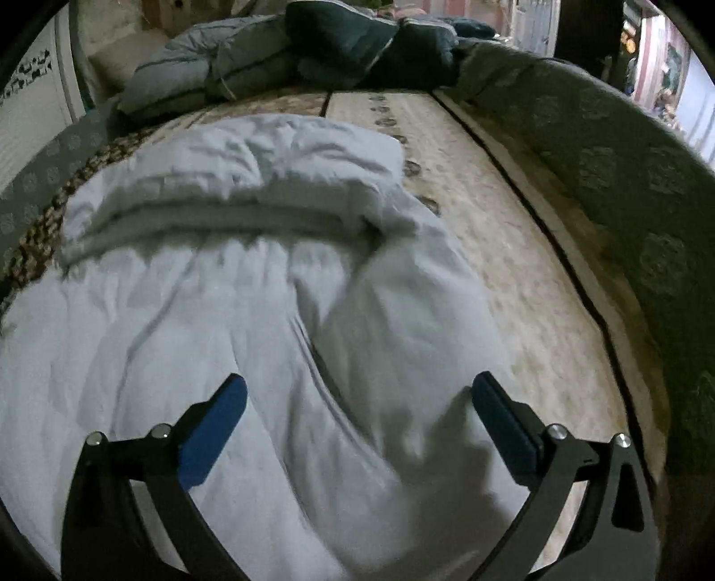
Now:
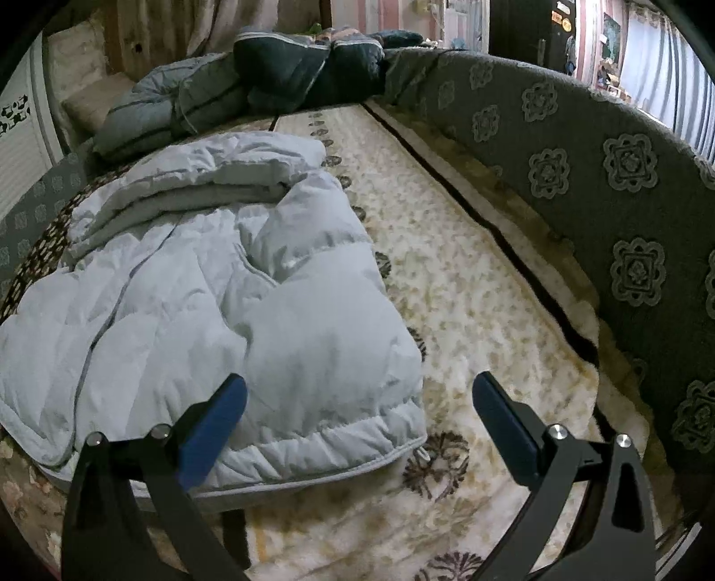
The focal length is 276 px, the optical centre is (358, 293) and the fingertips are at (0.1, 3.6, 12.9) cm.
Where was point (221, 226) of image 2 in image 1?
[266, 278]
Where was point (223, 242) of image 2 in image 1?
[272, 313]
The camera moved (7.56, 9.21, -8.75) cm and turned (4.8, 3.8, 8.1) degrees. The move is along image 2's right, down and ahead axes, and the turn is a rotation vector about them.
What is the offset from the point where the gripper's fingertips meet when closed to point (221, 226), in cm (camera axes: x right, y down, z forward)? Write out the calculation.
Match in image 1: (266, 278)
Lens distortion: too large to triangulate
Depth by eye ~ 27.6 cm
Right of the camera ~ -15.3 cm
Down from the camera ~ -7.5 cm
Offset = (right, down, depth) - fingertips = (-15.3, -7.5, 27.6) - (0.1, 3.6, 12.9) = (-15.4, -11.1, 14.7) cm
Between the fingers? no
